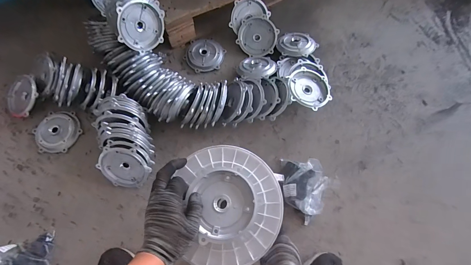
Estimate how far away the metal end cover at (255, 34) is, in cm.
79.9
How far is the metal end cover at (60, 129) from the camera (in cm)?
70.4
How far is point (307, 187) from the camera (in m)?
0.584
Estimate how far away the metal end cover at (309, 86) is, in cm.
69.8
